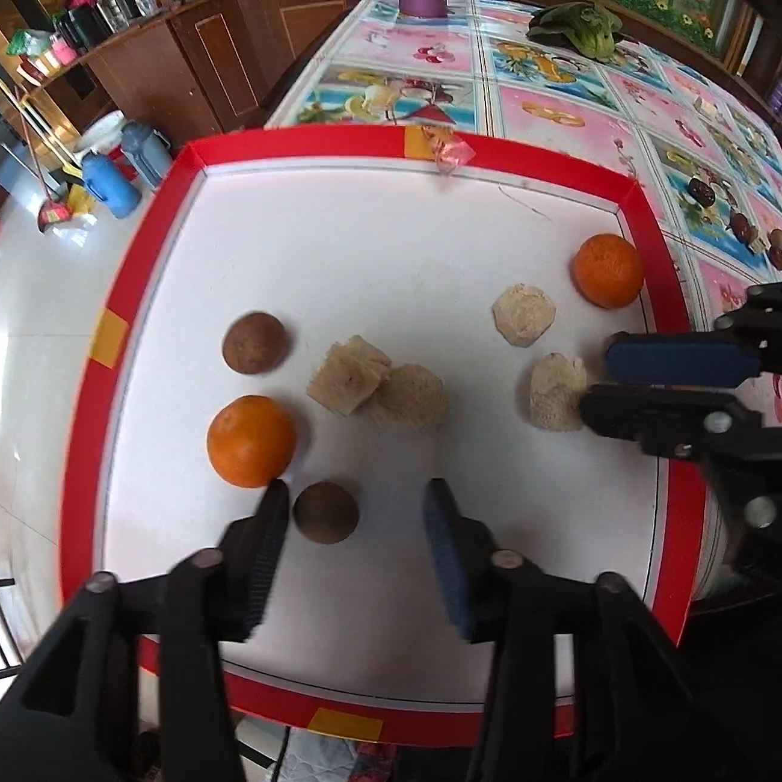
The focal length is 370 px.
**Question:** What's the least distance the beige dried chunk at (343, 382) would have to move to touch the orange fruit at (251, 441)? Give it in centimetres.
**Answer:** Roughly 1 cm.

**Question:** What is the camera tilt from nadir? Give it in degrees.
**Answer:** Roughly 16°.

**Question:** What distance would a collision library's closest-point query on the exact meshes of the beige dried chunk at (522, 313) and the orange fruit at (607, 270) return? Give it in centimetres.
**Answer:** Roughly 2 cm.

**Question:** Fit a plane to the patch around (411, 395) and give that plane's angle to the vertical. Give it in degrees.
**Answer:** Roughly 81°.

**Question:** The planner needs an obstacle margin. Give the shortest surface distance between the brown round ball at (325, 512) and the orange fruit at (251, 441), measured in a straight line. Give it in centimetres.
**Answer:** Roughly 1 cm.

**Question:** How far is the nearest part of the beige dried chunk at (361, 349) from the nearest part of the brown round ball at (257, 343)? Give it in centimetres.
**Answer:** Roughly 3 cm.

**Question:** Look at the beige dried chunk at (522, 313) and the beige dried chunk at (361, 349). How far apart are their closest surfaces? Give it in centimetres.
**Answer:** Roughly 5 cm.

